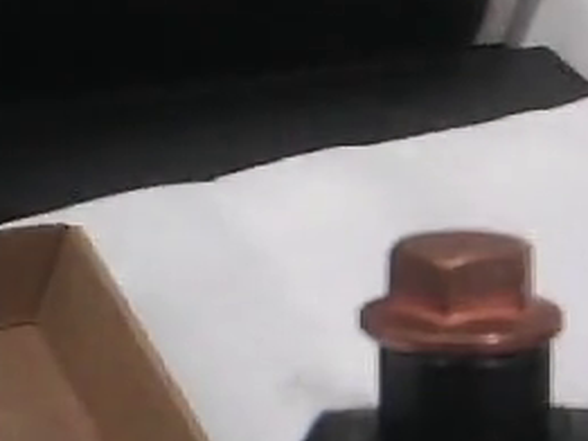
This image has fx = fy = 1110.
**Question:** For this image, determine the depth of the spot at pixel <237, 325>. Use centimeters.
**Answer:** ~47.2 centimeters

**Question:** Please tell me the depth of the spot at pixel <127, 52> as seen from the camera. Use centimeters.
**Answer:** ~59.2 centimeters

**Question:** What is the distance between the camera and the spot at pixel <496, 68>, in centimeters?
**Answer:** ~73.4 centimeters

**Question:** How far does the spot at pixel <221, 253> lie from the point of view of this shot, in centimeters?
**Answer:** ~50.2 centimeters

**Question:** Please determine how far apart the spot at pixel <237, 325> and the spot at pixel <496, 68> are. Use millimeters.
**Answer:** ~339 millimeters

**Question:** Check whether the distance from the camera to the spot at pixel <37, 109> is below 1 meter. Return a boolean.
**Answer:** true

